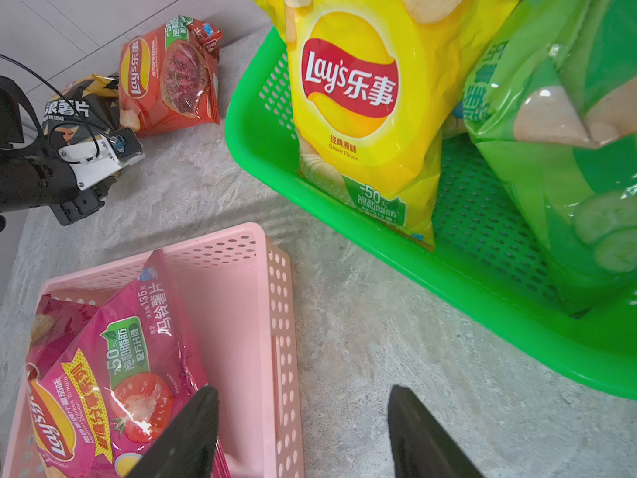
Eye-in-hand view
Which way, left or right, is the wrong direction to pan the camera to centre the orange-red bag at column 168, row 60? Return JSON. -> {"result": "right"}
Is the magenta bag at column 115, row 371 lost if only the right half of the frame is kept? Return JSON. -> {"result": "yes"}
